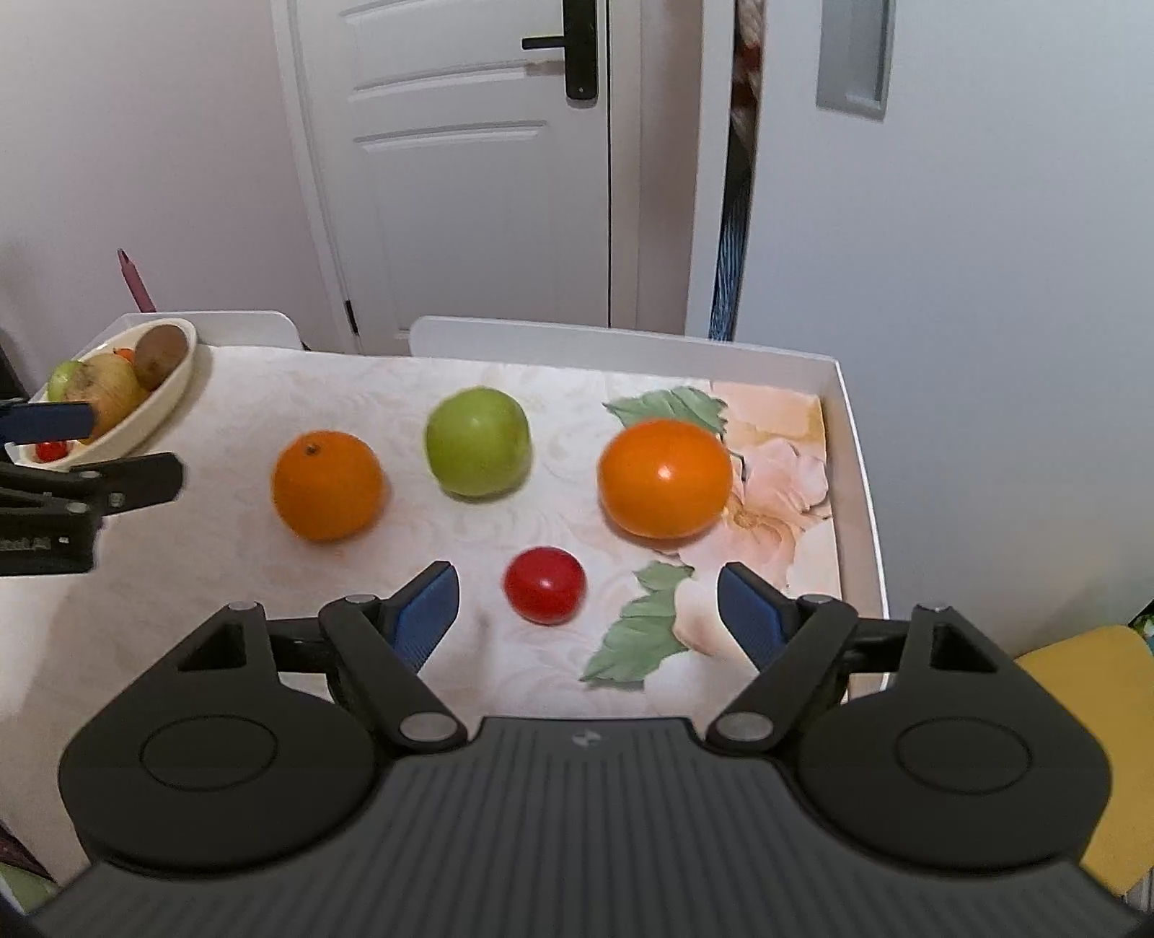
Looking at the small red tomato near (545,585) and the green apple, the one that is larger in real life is the green apple.
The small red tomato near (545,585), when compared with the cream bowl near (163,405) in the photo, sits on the right.
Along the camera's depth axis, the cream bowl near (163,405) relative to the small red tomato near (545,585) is farther.
